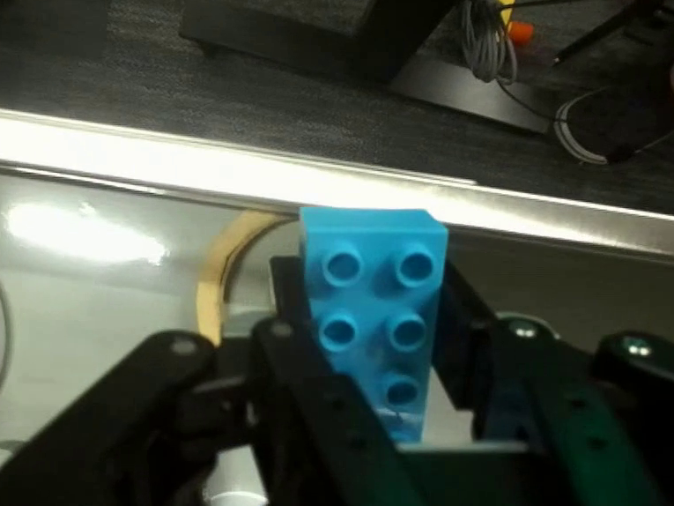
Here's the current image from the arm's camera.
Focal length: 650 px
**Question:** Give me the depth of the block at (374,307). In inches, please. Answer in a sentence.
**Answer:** The distance between the lens and the block at (374,307) is 6.2 inches.

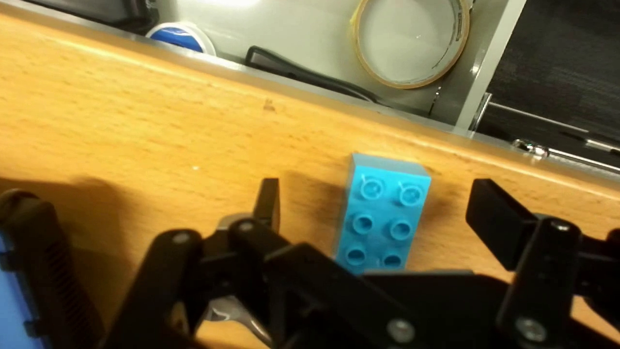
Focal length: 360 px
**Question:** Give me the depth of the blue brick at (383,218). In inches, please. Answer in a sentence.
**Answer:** The distance between the lens and the blue brick at (383,218) is 6.7 inches.

